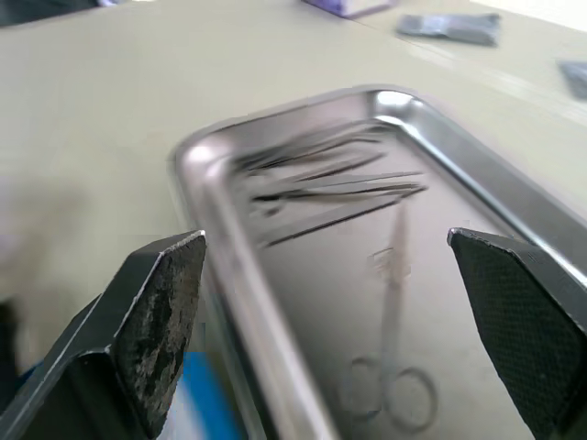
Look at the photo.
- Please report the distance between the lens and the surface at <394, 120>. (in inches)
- Depth: 12 in.
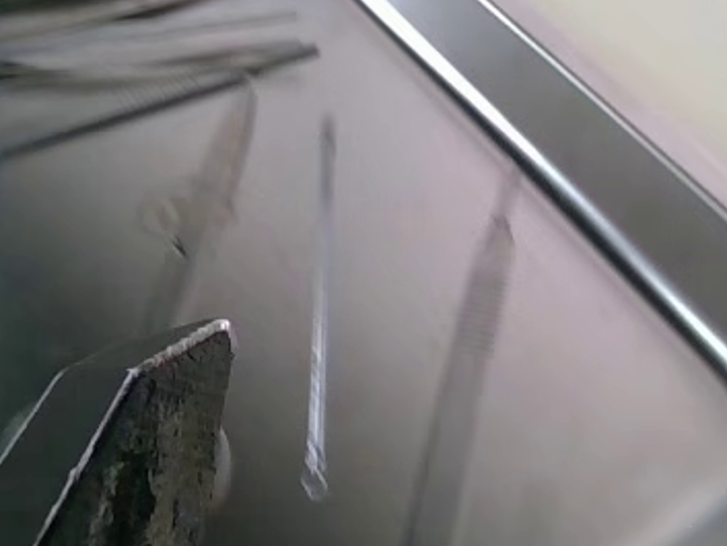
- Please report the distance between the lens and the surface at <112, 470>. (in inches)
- Depth: 3 in.
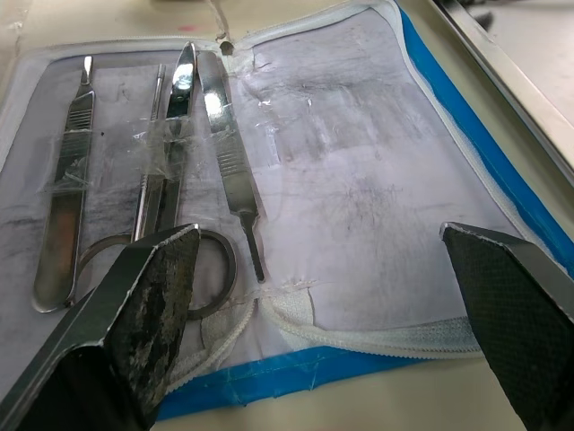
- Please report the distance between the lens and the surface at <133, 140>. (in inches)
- Depth: 5 in.
